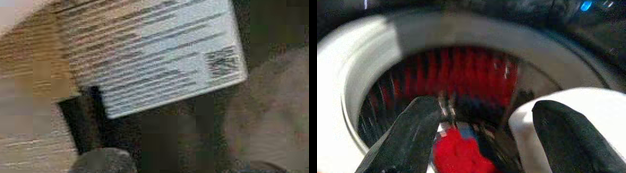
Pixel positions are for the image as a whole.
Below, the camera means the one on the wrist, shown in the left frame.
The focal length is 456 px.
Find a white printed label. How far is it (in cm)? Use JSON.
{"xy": [153, 28], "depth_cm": 15.1}
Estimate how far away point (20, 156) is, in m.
0.175
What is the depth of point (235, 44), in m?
0.156
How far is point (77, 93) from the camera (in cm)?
16.3
